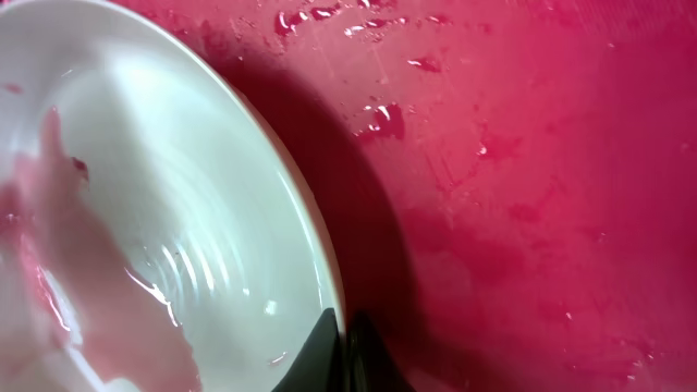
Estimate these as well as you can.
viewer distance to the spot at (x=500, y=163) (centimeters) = 7.4
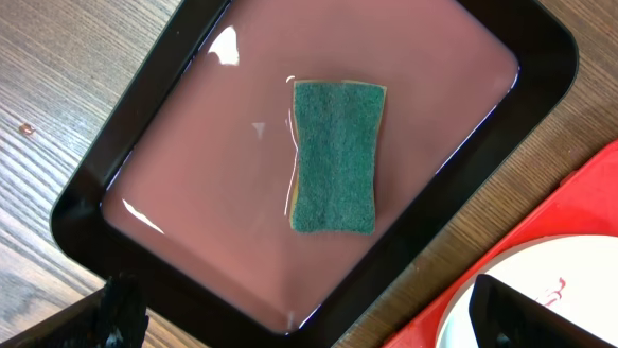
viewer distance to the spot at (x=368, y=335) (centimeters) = 26.4
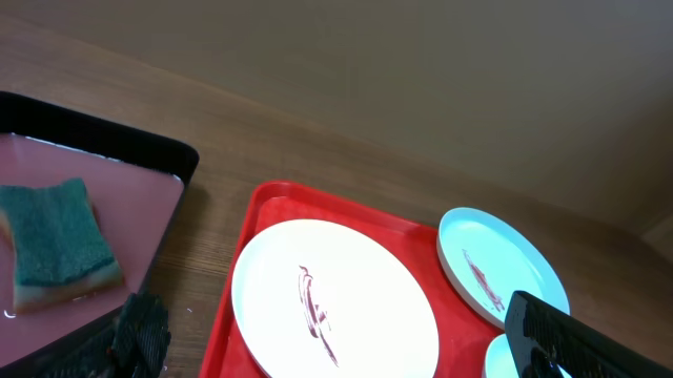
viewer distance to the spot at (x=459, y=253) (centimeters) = 43.6
